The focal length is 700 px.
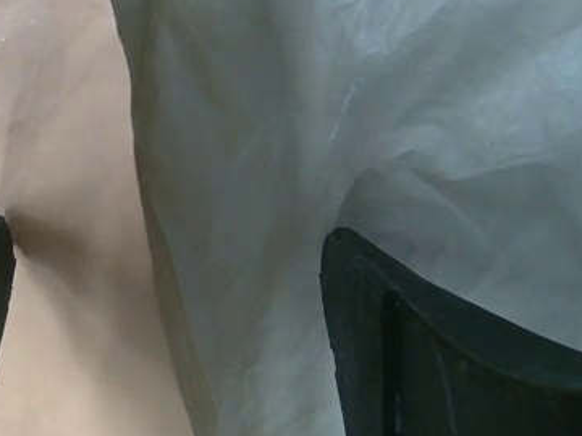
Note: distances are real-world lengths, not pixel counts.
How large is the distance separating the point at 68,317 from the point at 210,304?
3.5cm

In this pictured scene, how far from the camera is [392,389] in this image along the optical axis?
9.9cm

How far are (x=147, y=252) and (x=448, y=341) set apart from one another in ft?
0.292

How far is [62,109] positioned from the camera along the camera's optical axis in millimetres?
143

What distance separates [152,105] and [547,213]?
85mm

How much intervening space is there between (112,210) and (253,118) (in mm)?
38

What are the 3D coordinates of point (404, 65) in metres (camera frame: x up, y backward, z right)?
(0.030, -0.135, 0.021)

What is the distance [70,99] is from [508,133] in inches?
3.45

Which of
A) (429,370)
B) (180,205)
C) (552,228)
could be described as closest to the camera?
(429,370)

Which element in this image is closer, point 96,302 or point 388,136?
point 388,136

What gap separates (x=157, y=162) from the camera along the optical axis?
16.0 centimetres

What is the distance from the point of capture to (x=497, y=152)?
136mm

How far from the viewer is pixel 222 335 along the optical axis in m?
0.171

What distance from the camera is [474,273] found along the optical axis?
0.147m

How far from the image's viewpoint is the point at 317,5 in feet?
0.447

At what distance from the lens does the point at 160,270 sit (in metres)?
0.164

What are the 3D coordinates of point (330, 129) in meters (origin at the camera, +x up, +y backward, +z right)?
(0.018, -0.145, 0.008)

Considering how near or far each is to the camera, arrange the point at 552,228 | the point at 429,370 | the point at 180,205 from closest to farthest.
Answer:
1. the point at 429,370
2. the point at 552,228
3. the point at 180,205

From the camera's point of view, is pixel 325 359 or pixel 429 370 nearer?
pixel 429 370

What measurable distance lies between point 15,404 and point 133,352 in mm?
42

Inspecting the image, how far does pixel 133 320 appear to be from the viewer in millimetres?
165

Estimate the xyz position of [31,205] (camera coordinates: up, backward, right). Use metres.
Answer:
(0.003, -0.153, -0.060)

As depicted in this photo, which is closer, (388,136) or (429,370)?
(429,370)
